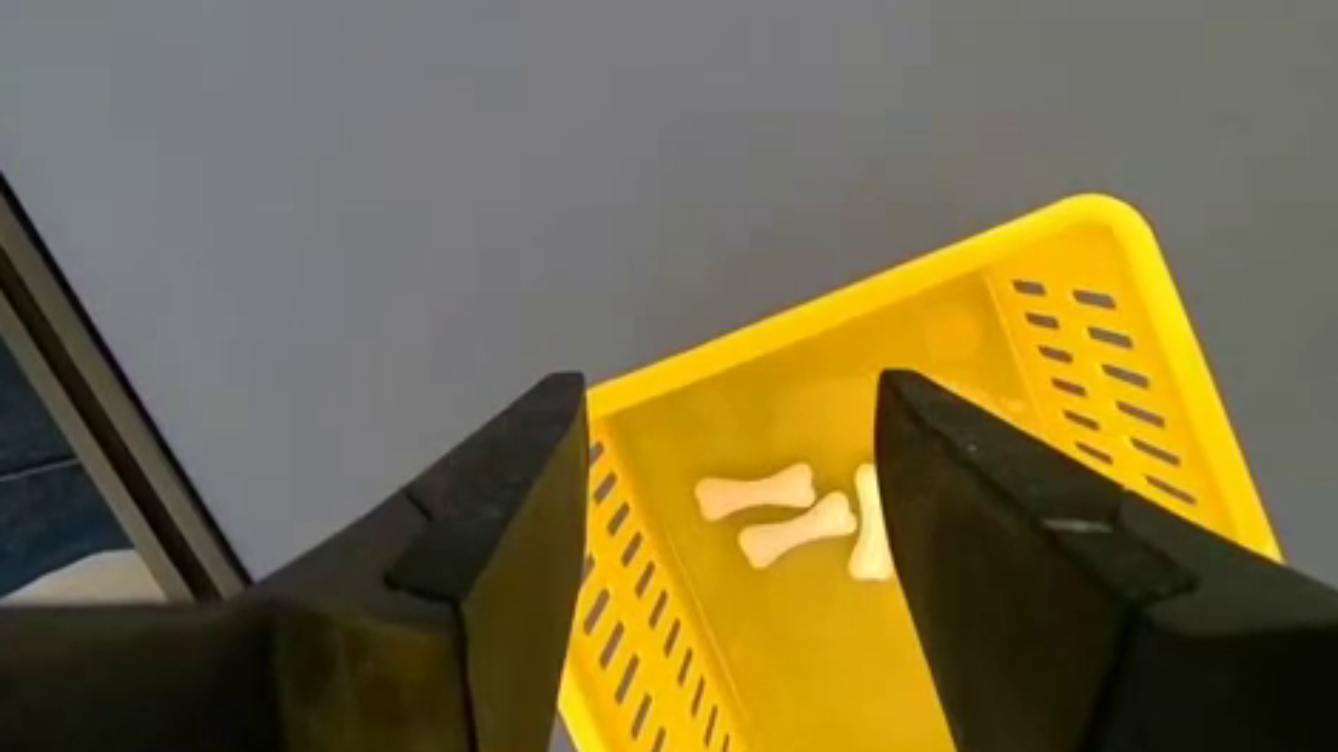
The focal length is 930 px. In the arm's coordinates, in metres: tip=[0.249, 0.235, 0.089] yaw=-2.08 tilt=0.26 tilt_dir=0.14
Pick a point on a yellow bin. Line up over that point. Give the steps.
Yellow bin: at (1086, 331)
Spot straight below the gripper: (761, 347)
Error right in the picture ≈ 0.056 m
Error up in the picture ≈ -0.002 m
Picture right, in the arm's axes = (cos(yaw), sin(yaw)) = (cos(-2.08), sin(-2.08)) = (-0.487, -0.873)
Picture up, in the arm's axes = (-sin(yaw), cos(yaw)) = (0.873, -0.487)
Move = error right × picture right + error up × picture up = 0.056 × (-0.487, -0.873) + (-0.002) × (0.873, -0.487) = (-0.029, -0.048) m
Goal = tip + move = (0.249, 0.235) + (-0.029, -0.048) = (0.220, 0.187) m
Length of the move = √((-0.029)² + (-0.048)²) = 0.056 m
Lined up before moving (within 0.02 m)? 0.056 ≥ 0.02, so no
